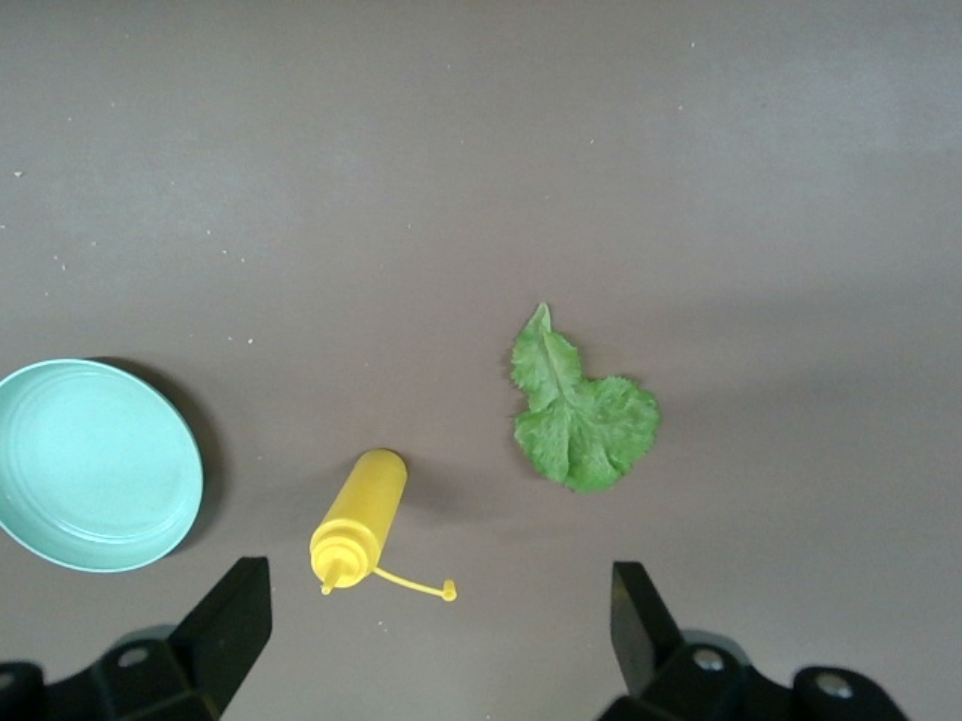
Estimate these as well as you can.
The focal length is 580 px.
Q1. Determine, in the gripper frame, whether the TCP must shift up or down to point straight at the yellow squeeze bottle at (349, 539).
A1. down

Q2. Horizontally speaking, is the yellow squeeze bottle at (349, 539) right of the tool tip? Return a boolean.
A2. false

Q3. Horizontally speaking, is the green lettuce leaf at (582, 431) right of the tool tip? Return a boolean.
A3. true

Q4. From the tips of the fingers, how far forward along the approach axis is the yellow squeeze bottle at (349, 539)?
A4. 209 millimeters

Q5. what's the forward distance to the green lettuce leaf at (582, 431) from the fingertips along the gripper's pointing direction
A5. 338 millimeters

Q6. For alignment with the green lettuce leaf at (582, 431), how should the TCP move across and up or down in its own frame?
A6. 99 millimeters to the right / 39 millimeters down

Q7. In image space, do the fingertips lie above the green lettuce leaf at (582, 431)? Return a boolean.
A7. false

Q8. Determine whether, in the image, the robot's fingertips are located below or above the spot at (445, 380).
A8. below

